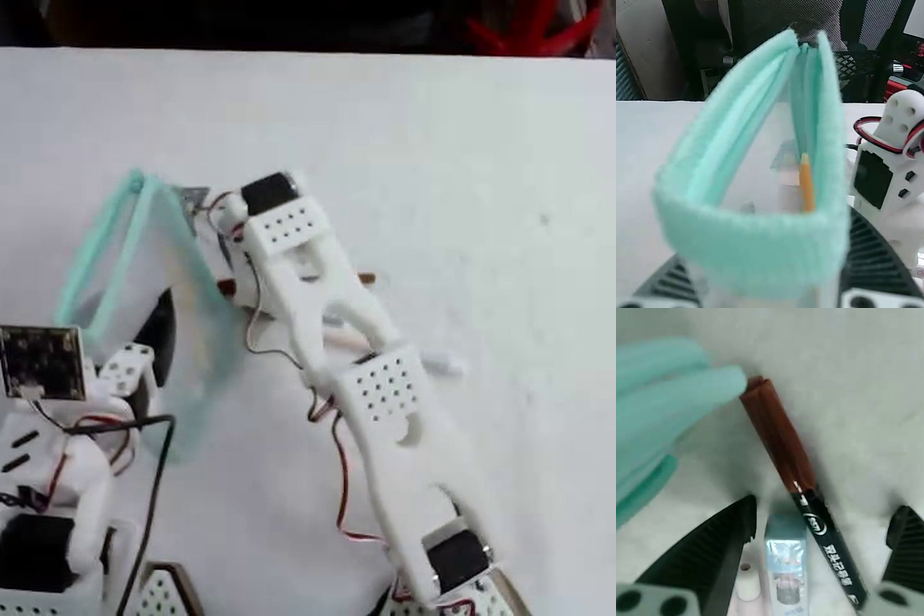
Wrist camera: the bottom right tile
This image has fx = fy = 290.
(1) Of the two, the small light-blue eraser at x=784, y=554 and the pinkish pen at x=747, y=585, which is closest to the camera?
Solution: The small light-blue eraser, by the look of it.
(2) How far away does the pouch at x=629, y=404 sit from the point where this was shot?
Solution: 105 mm.
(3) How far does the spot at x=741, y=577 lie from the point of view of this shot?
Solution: The spot at x=741, y=577 sits about 145 mm away.
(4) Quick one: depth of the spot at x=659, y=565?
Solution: It's about 90 mm away.
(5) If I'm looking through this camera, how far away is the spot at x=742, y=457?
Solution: The depth is 119 mm.
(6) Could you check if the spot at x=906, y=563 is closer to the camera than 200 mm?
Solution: Yes
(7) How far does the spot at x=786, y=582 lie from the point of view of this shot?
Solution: The depth is 133 mm.
